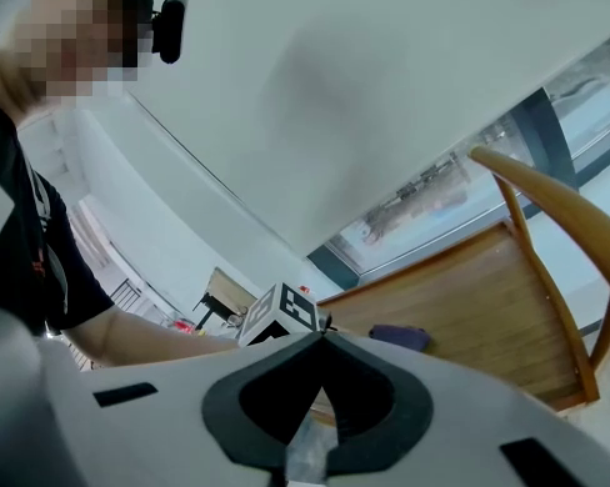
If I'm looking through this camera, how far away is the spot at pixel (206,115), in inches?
~22.5 in.
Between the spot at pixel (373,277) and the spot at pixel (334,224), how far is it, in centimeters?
~39.6 cm.
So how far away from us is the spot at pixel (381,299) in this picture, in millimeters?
~379 mm.
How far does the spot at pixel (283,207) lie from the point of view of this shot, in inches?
~26.9 in.
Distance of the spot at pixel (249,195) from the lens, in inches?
~28.4 in.
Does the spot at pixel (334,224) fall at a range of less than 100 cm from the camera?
Yep.
